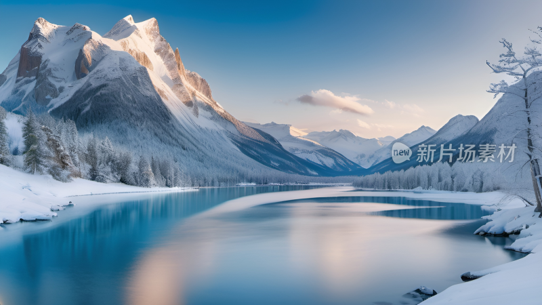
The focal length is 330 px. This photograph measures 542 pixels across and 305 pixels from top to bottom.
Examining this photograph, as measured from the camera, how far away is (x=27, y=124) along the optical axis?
69.4 m

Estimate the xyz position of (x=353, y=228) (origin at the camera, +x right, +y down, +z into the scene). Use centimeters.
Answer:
(895, 829, 3581)

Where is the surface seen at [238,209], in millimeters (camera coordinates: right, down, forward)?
(-5664, 9868, 56781)

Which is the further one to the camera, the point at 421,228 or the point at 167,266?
the point at 421,228

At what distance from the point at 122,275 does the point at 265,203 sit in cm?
5467

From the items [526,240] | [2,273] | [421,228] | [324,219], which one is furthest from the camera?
[324,219]

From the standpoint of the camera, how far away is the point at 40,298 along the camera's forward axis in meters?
13.9

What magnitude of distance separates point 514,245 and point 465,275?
35.1 feet

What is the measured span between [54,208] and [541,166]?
57.4 m

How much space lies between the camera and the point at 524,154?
2764 cm

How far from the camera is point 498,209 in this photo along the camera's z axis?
52625 mm

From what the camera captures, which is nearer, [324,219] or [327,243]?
[327,243]

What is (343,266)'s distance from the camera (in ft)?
66.7

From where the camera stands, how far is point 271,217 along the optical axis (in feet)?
151

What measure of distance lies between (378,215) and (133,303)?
138 ft

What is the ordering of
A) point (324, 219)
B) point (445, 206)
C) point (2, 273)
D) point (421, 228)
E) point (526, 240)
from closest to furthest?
point (2, 273) → point (526, 240) → point (421, 228) → point (324, 219) → point (445, 206)

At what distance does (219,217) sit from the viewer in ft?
149

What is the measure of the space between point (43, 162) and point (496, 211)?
8319 cm

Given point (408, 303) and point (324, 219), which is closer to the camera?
point (408, 303)

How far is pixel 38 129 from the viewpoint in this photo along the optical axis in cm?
6931

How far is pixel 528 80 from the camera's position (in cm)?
2698

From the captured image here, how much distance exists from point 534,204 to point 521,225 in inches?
191

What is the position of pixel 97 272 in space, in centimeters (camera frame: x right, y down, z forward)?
(-941, 648, 1784)
